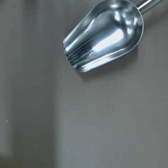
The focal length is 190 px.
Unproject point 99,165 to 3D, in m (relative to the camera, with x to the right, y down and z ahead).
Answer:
(0.029, 0.156, 0.368)

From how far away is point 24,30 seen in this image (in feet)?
1.208

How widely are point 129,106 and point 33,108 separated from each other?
0.600ft

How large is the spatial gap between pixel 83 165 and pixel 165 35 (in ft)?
0.959

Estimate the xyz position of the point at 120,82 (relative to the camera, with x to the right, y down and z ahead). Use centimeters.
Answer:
(6.9, -0.2, 36.6)

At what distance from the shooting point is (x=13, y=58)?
369 millimetres

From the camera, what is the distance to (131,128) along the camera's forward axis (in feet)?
1.203

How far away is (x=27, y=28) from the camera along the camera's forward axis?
368mm

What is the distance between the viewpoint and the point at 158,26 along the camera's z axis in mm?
364

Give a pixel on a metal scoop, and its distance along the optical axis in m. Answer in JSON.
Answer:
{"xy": [106, 33], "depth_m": 0.340}

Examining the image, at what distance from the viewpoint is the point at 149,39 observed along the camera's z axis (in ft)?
1.196

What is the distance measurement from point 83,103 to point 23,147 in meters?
0.143

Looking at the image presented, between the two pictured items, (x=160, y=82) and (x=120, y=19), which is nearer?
(x=120, y=19)

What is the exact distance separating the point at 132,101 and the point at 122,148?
93 millimetres

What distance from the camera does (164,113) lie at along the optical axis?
1.199ft

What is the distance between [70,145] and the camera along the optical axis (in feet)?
1.209
